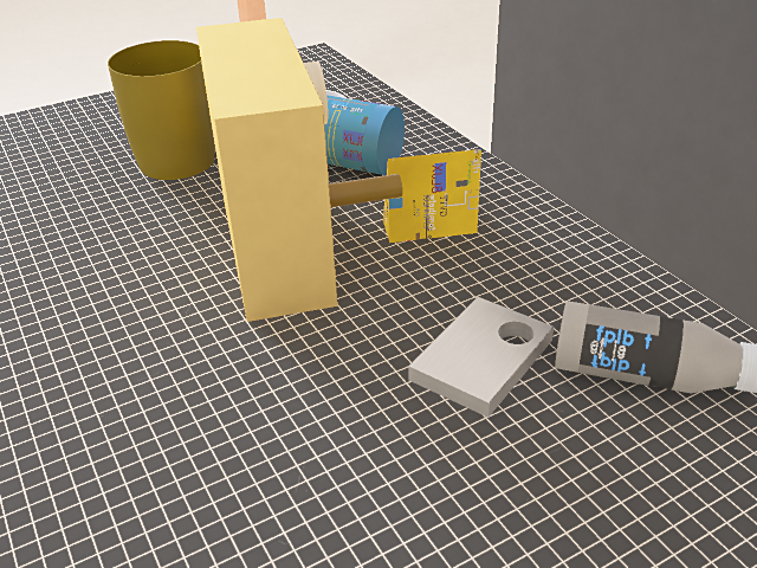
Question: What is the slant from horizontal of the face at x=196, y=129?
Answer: 86 degrees.

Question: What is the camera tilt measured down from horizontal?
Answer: 37 degrees.

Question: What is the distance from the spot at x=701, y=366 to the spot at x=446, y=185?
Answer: 25 cm.

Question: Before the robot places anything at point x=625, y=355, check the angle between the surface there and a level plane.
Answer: 66 degrees.

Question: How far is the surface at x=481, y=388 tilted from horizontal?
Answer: 0 degrees.

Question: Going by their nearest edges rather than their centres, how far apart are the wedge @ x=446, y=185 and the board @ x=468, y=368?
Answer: 10 cm.

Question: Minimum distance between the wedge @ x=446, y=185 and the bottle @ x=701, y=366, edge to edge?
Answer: 15 cm.

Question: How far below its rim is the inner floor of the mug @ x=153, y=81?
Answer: 10 cm.

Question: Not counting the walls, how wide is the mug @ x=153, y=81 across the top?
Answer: 9 cm.

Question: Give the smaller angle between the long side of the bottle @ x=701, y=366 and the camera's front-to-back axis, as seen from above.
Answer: 71 degrees.

